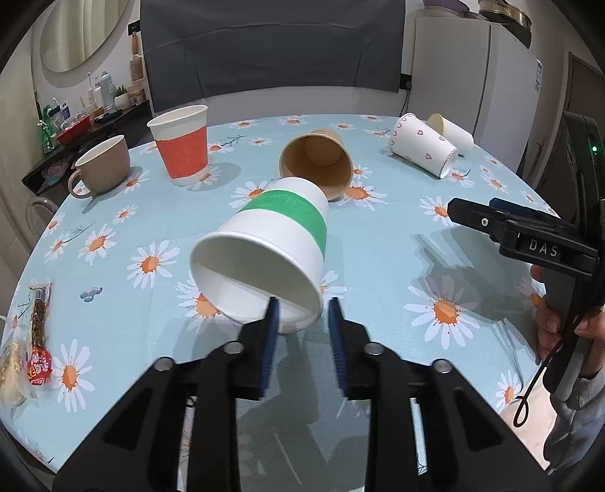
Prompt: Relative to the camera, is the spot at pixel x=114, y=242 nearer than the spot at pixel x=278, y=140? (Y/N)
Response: Y

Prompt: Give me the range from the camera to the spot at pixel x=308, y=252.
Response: 4.3 in

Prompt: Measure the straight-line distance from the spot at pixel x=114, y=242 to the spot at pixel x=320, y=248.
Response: 8.9 in

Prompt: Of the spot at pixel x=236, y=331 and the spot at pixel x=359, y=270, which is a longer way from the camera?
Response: the spot at pixel x=359, y=270

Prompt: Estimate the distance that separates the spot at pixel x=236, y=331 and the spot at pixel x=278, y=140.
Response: 12.4 in

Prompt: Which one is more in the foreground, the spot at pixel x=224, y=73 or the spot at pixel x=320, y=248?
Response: the spot at pixel x=320, y=248

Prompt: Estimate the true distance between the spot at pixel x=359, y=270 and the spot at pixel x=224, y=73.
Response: 38.7 in

